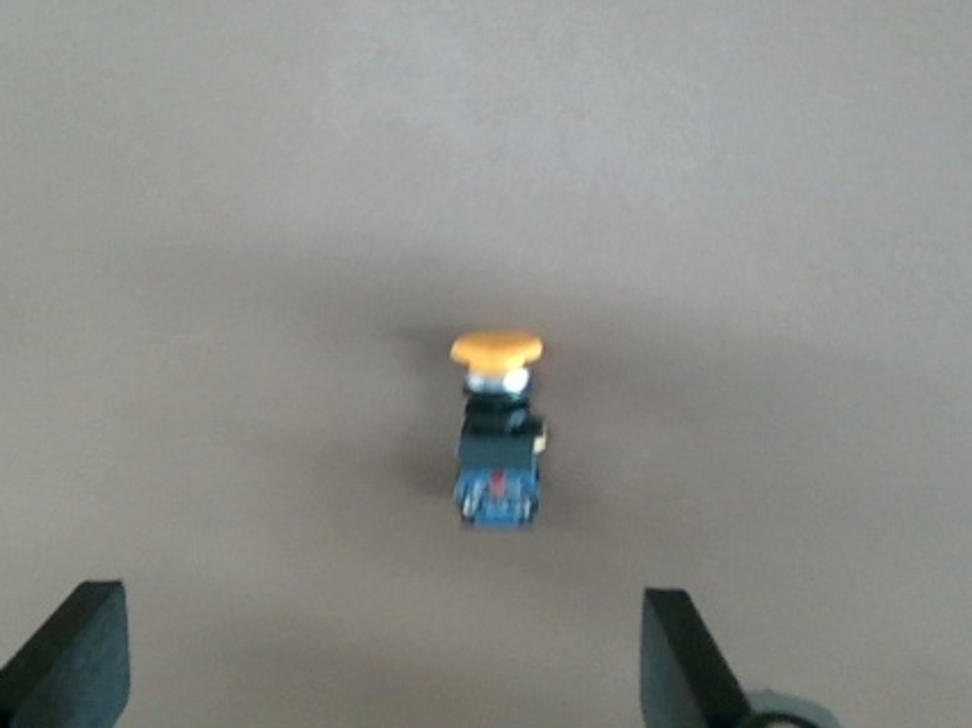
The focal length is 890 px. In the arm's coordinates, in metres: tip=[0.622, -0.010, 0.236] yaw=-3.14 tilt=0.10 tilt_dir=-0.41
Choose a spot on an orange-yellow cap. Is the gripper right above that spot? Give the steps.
Orange-yellow cap: pixel (487, 352)
Spot straight below the gripper: (466, 389)
Offset right in the picture ≈ 0.009 m
Offset up in the picture ≈ 0.017 m
Picture right, in the arm's axes = (cos(yaw), sin(yaw)) = (cos(-3.14), sin(-3.14)) = (-1.000, -0.002)
Picture up, in the arm's axes = (-sin(yaw), cos(yaw)) = (0.002, -1.000)
Move = offset right · picture right + offset up · picture up = 0.009 · (-1.000, -0.002) + 0.017 · (0.002, -1.000) = (-0.009, -0.017) m
Target = tip + move = (0.622, -0.010) + (-0.009, -0.017) = (0.613, -0.027) m
Length of the move = √((-0.009)² + (-0.017)²) = 0.019 m
Lined up (within 0.02 m)? 0.019 < 0.02, so yes
